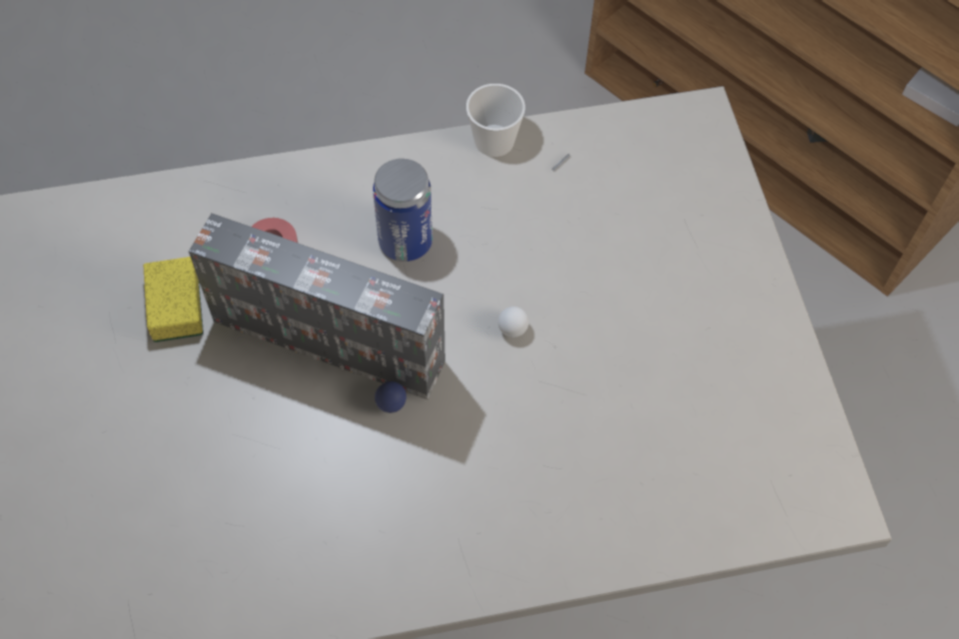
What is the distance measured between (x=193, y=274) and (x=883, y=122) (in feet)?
4.975

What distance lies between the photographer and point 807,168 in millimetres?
2648

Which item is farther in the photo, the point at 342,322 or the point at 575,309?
the point at 575,309

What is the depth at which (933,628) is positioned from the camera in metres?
2.351

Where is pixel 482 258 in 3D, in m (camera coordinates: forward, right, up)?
(1.689, 0.005, 0.083)

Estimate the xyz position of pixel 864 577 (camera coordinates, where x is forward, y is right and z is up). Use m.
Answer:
(2.397, 0.737, -0.494)

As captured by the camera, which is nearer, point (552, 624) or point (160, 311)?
point (160, 311)

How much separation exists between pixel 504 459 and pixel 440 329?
0.183 meters

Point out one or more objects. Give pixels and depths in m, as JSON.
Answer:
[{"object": "box", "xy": [321, 305], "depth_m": 1.469}, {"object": "sponge", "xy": [172, 300], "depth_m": 1.607}]

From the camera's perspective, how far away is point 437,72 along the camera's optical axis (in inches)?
117.45

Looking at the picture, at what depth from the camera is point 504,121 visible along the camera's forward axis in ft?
5.847

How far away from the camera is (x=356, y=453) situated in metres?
1.549

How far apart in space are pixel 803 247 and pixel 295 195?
1.410 metres

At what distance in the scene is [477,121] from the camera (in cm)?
176.9

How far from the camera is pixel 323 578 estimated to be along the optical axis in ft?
4.829

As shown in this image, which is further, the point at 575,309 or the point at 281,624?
the point at 575,309

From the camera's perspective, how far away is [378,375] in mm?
1580

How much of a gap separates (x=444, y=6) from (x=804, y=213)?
1.017m
